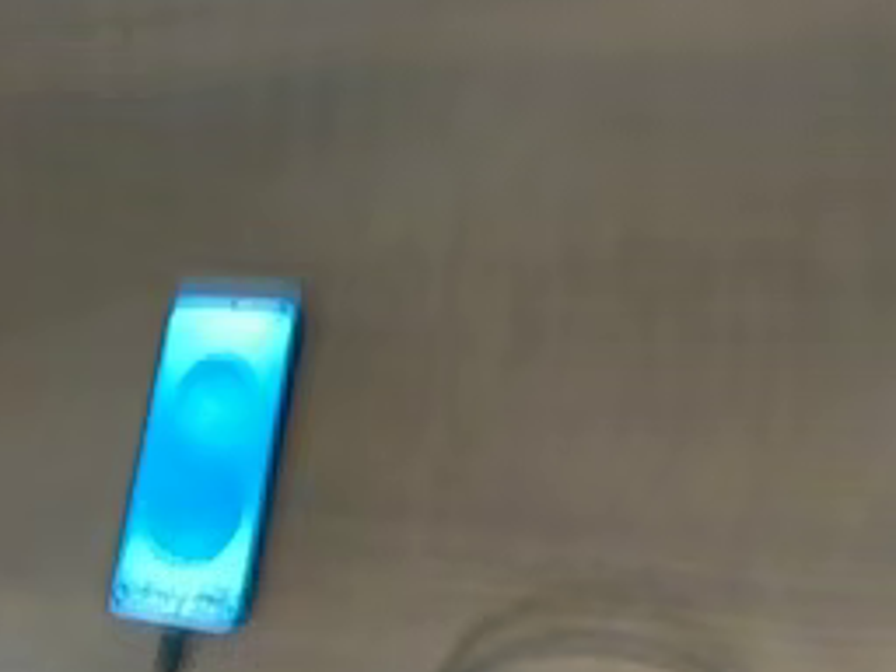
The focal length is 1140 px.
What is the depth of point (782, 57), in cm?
53.3
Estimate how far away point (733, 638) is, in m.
0.48
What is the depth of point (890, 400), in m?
0.48
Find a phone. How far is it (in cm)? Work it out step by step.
Position in the image: (201, 484)
Edge pixels: (174, 624), (243, 281)
Apparent size = √((243 − 174)² + (624 − 281)²) = 350 px
Real size ≈ 17.3 cm
Distance from the camera = focal length × real size ÷ apparent size = 1140 × 17.3 ÷ 350 = 56.3 cm
